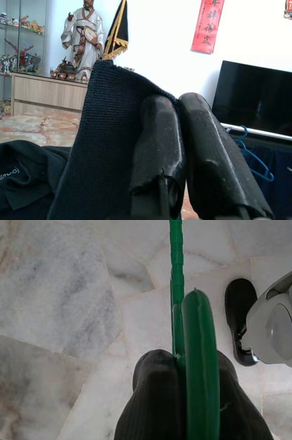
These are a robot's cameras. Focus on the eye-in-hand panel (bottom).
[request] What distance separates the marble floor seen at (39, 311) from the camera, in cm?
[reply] 71.1 centimetres
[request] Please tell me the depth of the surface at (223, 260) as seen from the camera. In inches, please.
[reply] 22.9 inches
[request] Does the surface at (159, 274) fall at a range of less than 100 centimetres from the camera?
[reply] yes
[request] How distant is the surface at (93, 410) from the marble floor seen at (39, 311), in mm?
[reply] 300 millimetres
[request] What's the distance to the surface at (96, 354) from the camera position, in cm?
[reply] 69.1 centimetres
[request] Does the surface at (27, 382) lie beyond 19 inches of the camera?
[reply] yes
